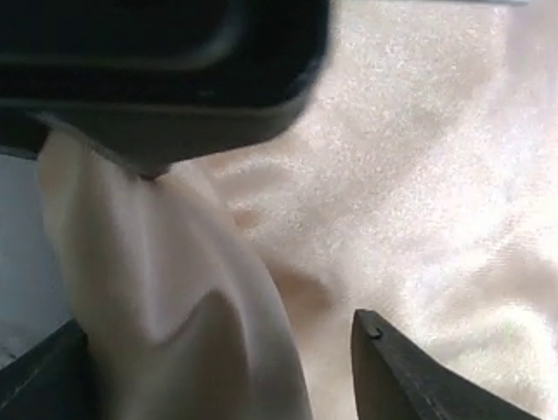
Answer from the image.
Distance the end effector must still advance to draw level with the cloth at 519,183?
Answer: 0.045 meters.
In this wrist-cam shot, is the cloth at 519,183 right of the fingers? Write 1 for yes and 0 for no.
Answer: 1
